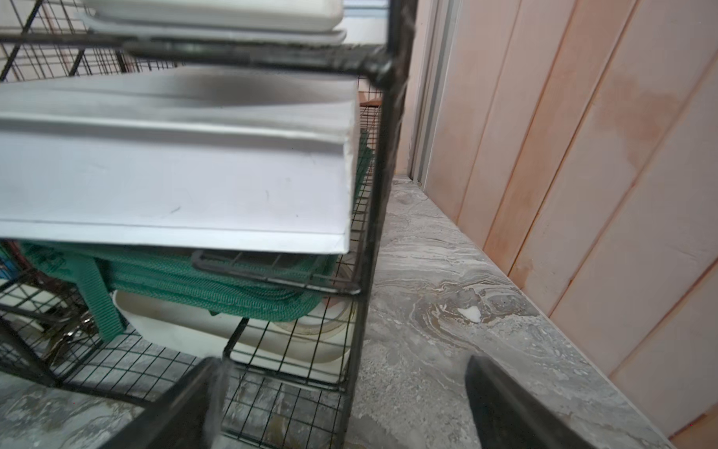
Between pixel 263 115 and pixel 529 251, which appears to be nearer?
pixel 263 115

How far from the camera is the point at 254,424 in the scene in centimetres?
18.4

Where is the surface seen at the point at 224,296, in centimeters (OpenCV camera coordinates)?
(-7.4, 3.7, 14.3)

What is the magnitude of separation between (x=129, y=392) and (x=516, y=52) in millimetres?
523

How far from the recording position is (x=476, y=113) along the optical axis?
1.393 ft

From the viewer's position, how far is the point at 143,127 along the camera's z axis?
0.257 feet

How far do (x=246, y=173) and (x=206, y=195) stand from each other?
0.018 meters

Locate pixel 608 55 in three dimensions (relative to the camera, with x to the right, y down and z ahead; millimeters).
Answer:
(236, -150, 259)

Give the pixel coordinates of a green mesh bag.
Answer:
(190, 273)

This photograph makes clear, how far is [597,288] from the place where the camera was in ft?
0.947

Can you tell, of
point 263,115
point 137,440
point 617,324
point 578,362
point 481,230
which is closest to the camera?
point 137,440

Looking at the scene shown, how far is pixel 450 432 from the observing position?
190mm

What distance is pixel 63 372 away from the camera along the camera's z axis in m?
0.199

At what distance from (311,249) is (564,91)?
35.0cm

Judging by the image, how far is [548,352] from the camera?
245mm

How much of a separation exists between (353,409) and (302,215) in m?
0.164

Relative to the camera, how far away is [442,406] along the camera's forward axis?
0.666 ft

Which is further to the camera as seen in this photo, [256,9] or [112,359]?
[112,359]
